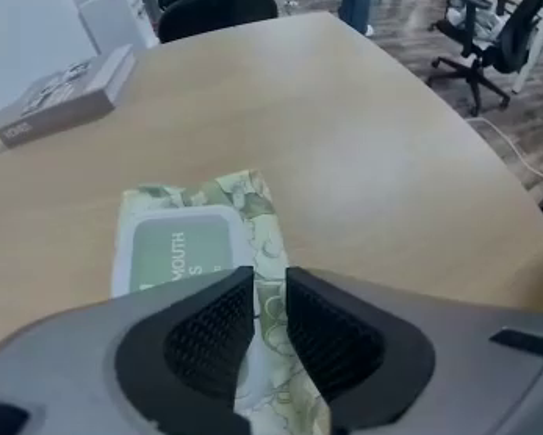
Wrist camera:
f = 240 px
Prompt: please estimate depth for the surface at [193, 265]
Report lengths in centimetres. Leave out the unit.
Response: 11.2

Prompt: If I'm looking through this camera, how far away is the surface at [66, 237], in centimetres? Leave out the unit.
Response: 20.3

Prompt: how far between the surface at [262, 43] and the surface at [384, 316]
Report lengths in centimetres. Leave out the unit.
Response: 44.2

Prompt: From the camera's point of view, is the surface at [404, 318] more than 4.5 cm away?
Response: yes

